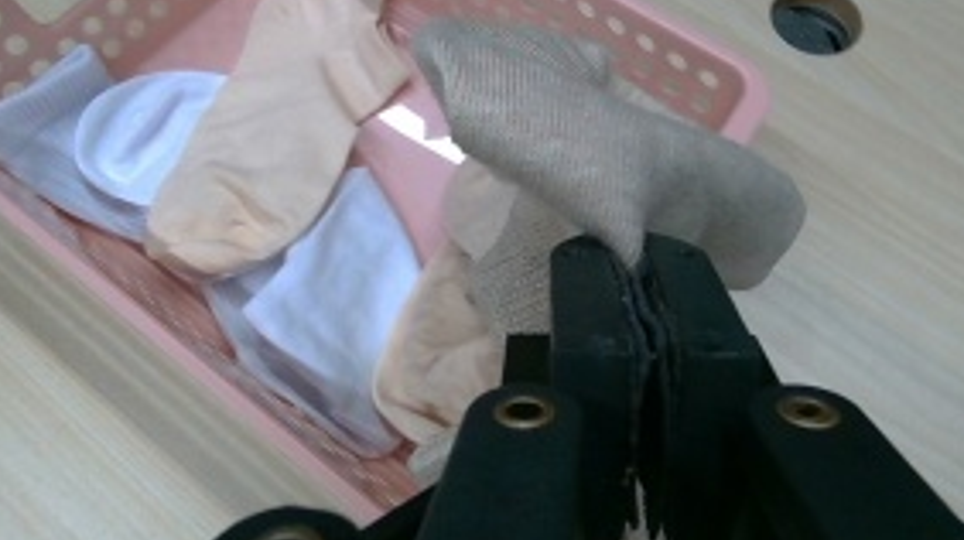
1. Compute the depth of the white cloth at (141,117) in camera coordinates. Reply in plain English.
The camera is separated from the white cloth at (141,117) by 35.0 centimetres.
2. width of the white cloth at (141,117)? Reply in plain English.
The true width of the white cloth at (141,117) is 4.5 centimetres.
3. For the log: distance between the white cloth at (141,117) and the beige sock at (247,189)? Reply in plain English.
As the crow flies, the white cloth at (141,117) to the beige sock at (247,189) is 7.9 centimetres.
